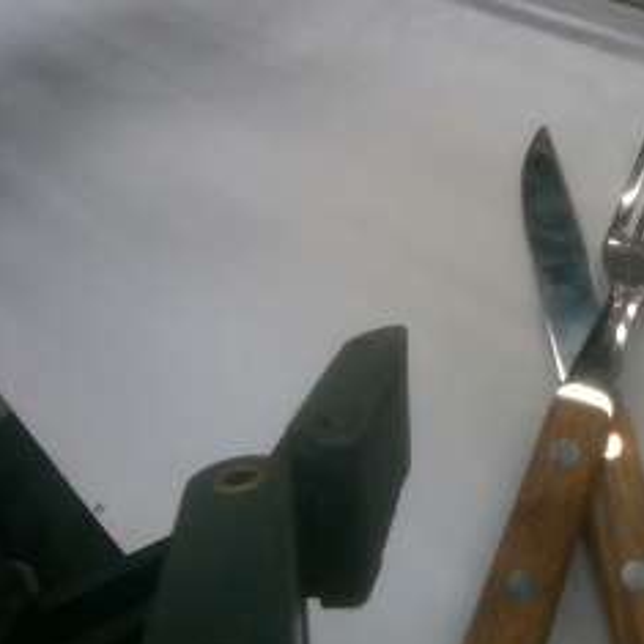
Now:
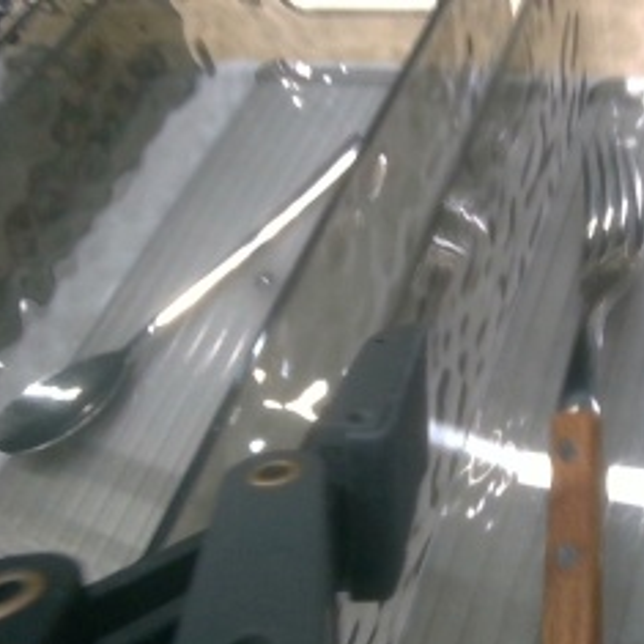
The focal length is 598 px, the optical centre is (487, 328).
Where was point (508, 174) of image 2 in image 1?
out of view
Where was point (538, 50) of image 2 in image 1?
out of view
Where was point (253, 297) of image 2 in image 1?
out of view
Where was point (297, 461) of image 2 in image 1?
on the gripper
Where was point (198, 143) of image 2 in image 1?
out of view
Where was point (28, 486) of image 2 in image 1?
out of view
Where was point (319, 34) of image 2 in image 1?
out of view
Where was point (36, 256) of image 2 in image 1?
out of view
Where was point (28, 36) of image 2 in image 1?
out of view
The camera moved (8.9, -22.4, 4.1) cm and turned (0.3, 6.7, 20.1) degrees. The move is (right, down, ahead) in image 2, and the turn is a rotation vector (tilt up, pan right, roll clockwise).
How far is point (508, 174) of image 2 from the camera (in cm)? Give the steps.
Same point in image 1: out of view, so can't triangulate
Depth ≈ 18.8 cm
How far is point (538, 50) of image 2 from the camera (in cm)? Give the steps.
Same point in image 1: out of view, so can't triangulate
Depth ≈ 20.4 cm
